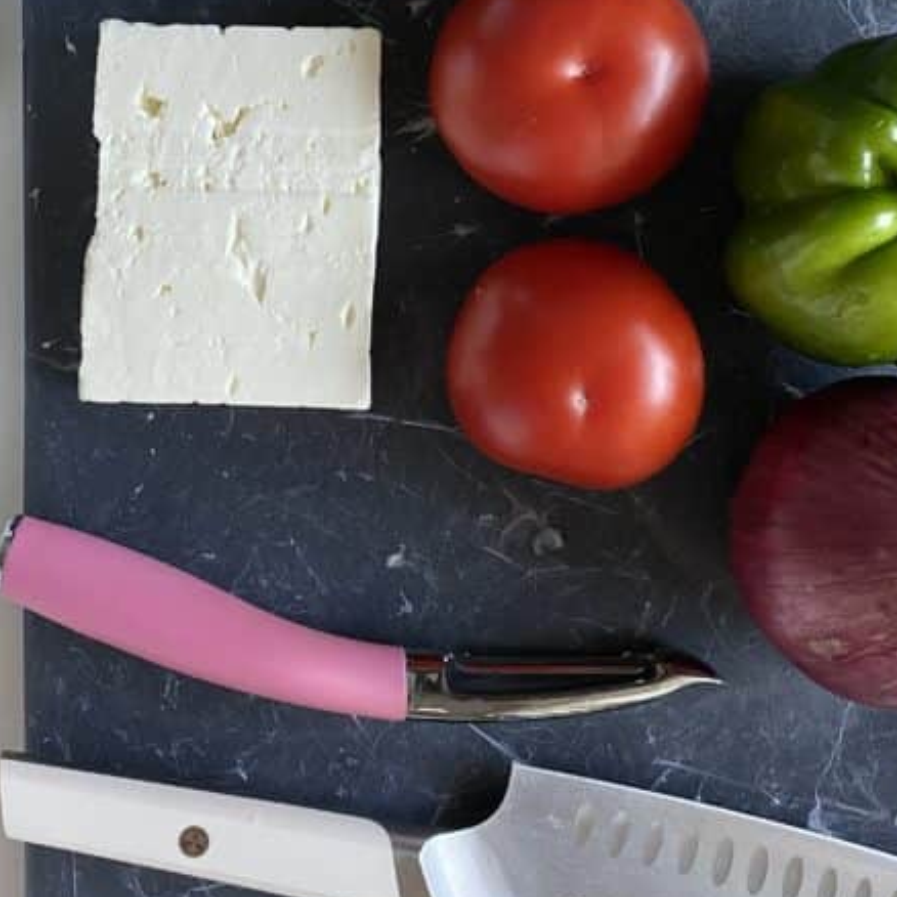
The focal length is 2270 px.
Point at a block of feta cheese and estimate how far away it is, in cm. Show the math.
Position in the image: (232, 218)
Opposite edges: (216, 402), (252, 29)
Size in pixels = √((252 - 216)² + (402 - 29)²) = 375 px
Physical size ≈ 10.3 cm
Depth = focal length · physical size / size in pixels = 2270 · 10.3 / 375 = 62.3 cm
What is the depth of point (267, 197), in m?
0.629
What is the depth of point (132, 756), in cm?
64.2
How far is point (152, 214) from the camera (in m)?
0.630
